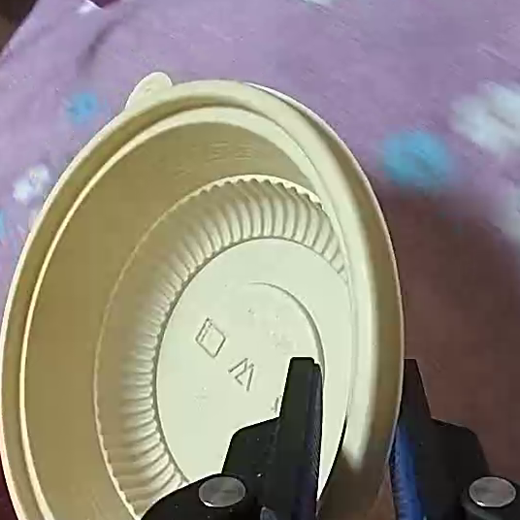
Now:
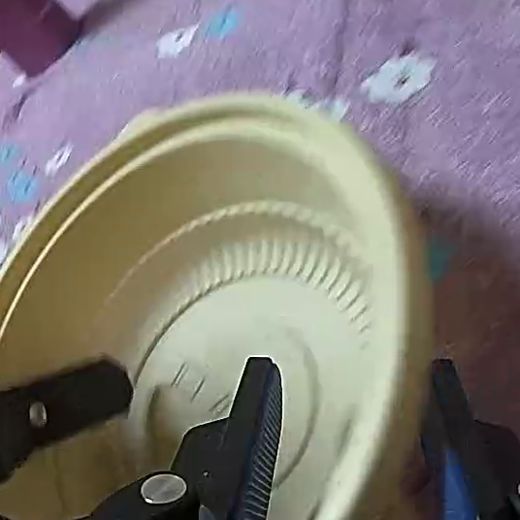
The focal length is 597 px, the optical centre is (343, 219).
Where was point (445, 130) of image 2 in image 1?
out of view
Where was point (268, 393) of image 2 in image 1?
on the gripper
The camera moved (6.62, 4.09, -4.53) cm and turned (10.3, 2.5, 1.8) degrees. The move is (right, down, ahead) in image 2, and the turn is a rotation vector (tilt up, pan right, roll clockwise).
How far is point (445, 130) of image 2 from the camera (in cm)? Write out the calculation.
Same point in image 1: out of view, so can't triangulate
Depth ≈ 18.4 cm
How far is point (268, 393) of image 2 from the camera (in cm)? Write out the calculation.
Same point in image 1: it moves with the camera, so can't triangulate
Depth ≈ 10.8 cm
